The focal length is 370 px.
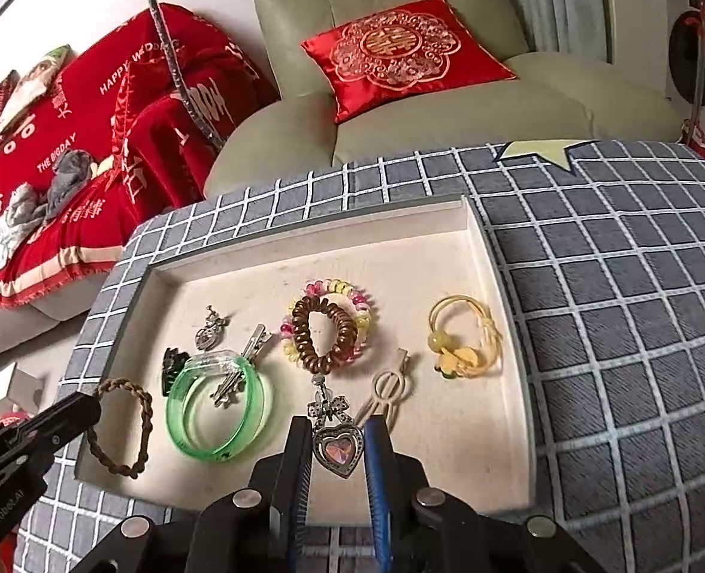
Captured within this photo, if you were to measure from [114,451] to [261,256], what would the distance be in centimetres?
20.2

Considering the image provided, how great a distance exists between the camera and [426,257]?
0.267 meters

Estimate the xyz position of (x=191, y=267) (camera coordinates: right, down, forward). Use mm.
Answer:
(-146, -20, 315)

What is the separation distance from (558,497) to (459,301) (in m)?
0.136

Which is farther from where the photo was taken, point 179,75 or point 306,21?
point 306,21

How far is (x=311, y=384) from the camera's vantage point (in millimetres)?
220

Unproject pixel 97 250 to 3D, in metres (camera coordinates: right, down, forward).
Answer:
(-0.745, -0.132, 0.898)

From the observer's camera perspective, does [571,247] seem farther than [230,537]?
Yes

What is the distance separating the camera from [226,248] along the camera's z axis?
0.299m

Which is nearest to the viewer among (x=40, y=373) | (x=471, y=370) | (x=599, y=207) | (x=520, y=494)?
(x=520, y=494)

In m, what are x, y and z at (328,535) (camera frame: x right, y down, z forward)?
(-0.011, 0.128, 0.160)

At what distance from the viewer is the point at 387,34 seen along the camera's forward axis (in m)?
0.731

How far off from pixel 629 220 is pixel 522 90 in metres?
0.509

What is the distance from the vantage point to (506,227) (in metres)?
0.271

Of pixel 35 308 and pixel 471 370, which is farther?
pixel 35 308

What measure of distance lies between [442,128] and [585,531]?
1.991 ft

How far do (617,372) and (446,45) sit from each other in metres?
0.803

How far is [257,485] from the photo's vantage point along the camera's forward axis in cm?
7.8

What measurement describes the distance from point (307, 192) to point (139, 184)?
62.3 centimetres

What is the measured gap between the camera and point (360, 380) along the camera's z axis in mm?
213

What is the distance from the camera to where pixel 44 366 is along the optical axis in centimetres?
122.2

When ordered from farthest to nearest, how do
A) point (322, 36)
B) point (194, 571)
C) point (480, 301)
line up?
point (322, 36) > point (480, 301) > point (194, 571)

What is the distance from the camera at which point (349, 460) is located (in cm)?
12.0
